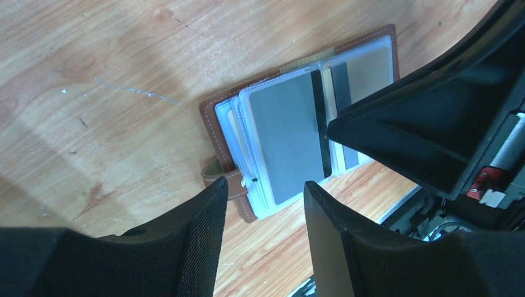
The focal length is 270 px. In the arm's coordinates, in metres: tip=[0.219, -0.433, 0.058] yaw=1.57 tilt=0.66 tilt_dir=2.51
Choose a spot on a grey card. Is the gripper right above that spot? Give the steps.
Grey card: at (288, 139)
Spot straight below the gripper: (246, 163)
Gap right in the image ≈ 0.030 m
Gap up in the image ≈ 0.013 m
Image right, in the arm's axes = (cos(yaw), sin(yaw)) = (cos(1.57), sin(1.57)) = (0.001, 1.000)
Image up, in the arm's axes = (-sin(yaw), cos(yaw)) = (-1.000, 0.001)
Move = gap right * image right + gap up * image up = 0.030 * (0.001, 1.000) + 0.013 * (-1.000, 0.001) = (-0.013, 0.030) m
New position = tip + move = (0.219, -0.433) + (-0.013, 0.030) = (0.206, -0.403) m
Length of the move = sqrt((-0.013)^2 + 0.030^2) = 0.033 m
Lined up (within 0.02 m)? 0.033 >= 0.02, so no
